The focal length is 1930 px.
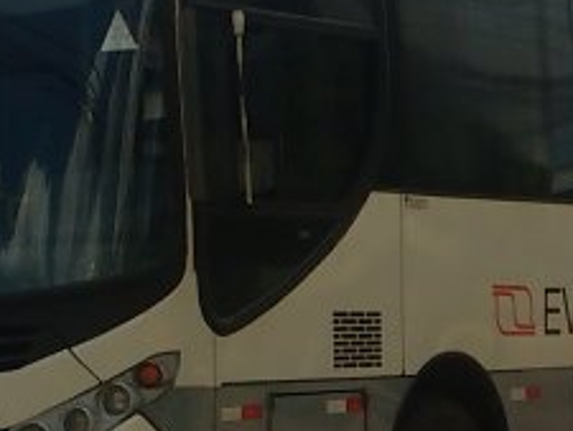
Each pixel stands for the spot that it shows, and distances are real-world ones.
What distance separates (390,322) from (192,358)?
1335 millimetres

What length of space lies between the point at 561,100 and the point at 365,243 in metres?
1.87

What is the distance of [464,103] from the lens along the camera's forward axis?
865 cm

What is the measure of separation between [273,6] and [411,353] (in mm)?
1645

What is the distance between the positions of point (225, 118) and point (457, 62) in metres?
1.80

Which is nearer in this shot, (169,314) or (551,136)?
(169,314)

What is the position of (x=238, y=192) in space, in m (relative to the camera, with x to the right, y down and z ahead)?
(-0.18, -0.09, 7.22)

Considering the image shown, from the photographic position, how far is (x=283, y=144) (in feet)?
24.8

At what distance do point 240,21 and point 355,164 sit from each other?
975mm

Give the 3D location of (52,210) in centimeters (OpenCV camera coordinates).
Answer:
(-84, -2, 689)

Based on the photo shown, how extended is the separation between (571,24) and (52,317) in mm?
3774

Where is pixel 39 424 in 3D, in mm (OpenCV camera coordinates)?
(-867, 734, 6778)

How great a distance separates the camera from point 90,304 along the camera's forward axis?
22.3ft

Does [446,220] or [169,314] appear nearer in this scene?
[169,314]

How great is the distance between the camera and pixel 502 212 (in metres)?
8.88

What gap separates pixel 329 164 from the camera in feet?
25.6

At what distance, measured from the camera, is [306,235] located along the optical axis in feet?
25.0

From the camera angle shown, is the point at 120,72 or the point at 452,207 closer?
the point at 120,72

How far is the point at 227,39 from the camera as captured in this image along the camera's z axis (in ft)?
23.7

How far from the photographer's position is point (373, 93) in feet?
26.5

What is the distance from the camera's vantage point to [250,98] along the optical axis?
7.36 m
